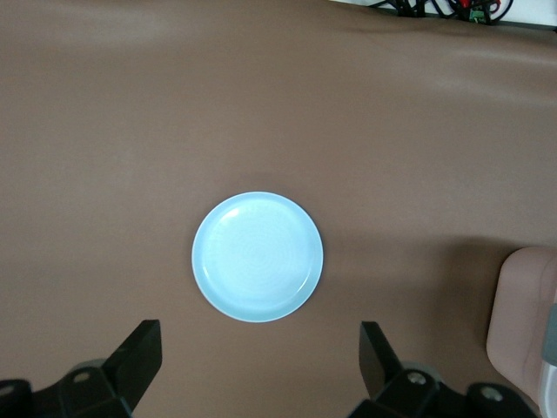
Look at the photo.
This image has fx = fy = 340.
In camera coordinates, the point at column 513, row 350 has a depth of 44 cm.
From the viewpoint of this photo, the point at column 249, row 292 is 49 cm away.
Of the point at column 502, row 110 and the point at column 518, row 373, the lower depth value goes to the point at column 518, row 373.
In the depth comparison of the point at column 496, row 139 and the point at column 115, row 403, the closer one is the point at column 115, row 403.
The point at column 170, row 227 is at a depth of 49 cm.
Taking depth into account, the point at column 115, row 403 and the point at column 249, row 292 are 41 cm apart.
